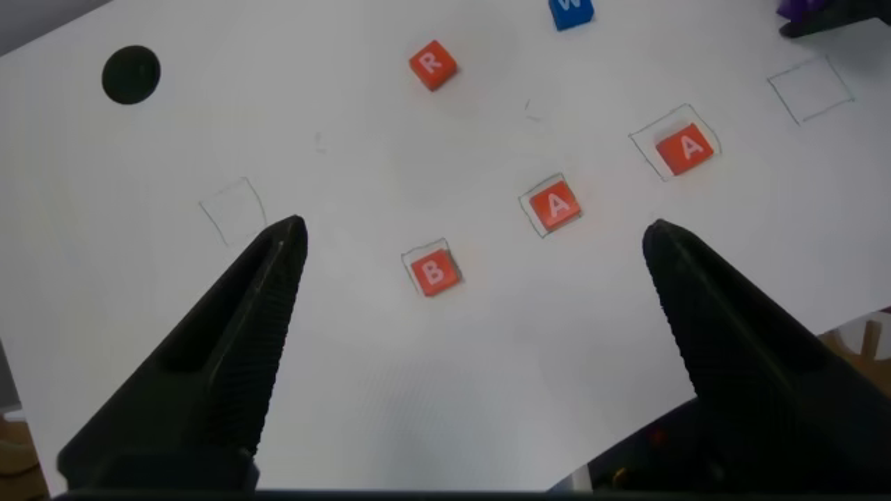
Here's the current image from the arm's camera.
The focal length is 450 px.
From the image, the width of the block at (435,67) is estimated at 33mm.
The depth of the block at (435,67) is 380mm.
